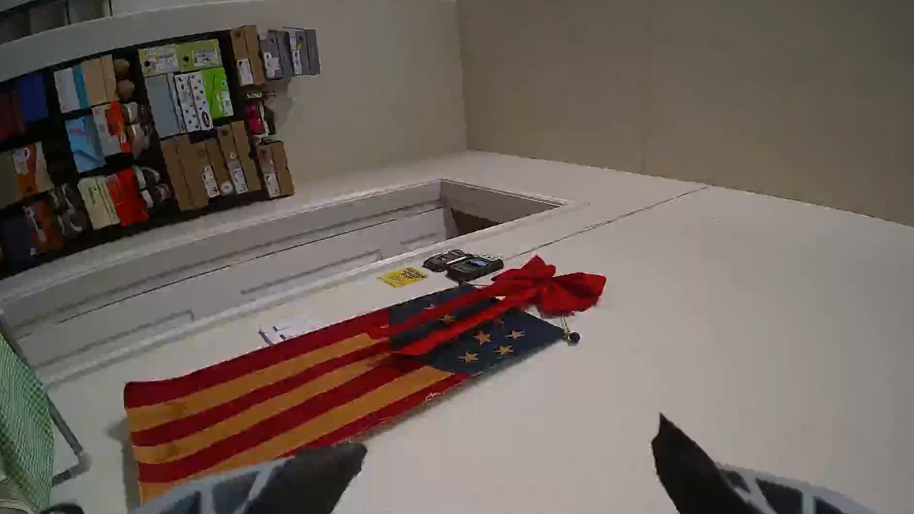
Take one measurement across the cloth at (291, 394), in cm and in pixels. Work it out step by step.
Actual size ≈ 73.4 cm
Endpoints: (132, 443), (541, 319)
Apparent size = √((541 − 132)² + (443 − 319)²) = 427 px
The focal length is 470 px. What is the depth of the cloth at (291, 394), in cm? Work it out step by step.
Distance = focal length × actual size ÷ apparent size = 470 × 73.4 ÷ 427 = 80.8 cm
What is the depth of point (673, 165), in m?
2.031
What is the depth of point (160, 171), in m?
1.723
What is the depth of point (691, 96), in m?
1.851
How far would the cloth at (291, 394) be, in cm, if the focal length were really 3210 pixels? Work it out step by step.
Distance = focal length × actual size ÷ apparent size = 3210 × 73.4 ÷ 427 = 551.8 cm
